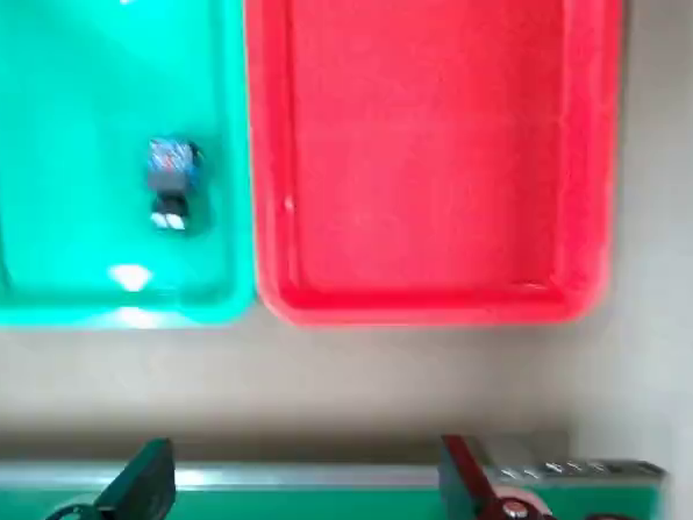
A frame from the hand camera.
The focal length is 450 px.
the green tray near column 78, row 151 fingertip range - 0.346 m
